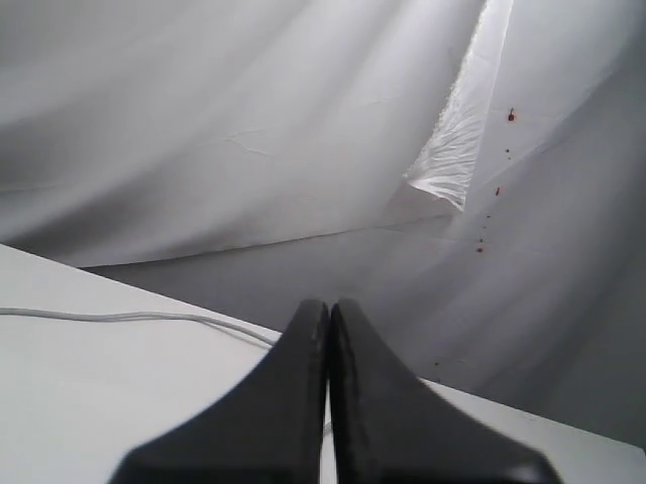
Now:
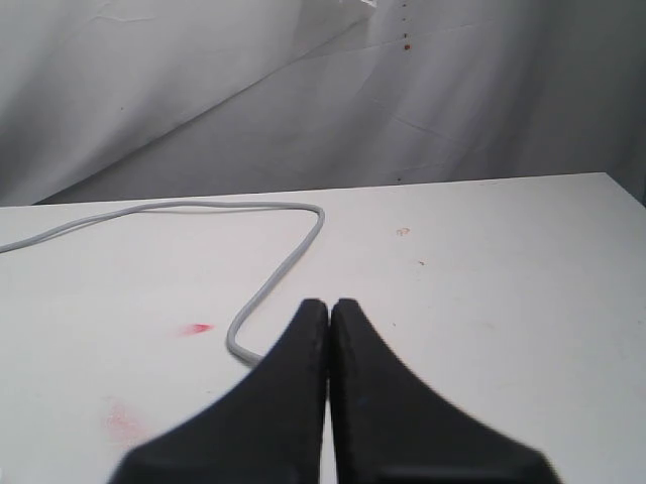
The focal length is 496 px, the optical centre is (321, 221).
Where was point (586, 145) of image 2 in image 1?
[630, 400]
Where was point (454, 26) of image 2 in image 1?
[529, 248]
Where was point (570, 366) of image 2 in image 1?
out of view
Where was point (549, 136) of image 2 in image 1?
[595, 378]
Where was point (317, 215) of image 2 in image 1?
hidden
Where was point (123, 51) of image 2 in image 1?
[236, 173]
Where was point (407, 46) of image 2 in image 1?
[480, 249]
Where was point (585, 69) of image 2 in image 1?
[645, 328]
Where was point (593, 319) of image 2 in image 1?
out of view
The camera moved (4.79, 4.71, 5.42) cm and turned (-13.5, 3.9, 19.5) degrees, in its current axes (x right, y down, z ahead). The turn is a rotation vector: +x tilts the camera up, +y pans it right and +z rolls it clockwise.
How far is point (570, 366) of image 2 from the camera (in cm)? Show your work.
In image 1: out of view, so can't triangulate
Depth ≈ 35.9 cm
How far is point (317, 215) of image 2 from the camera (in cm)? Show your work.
In image 1: hidden, so can't triangulate
Depth ≈ 59.5 cm
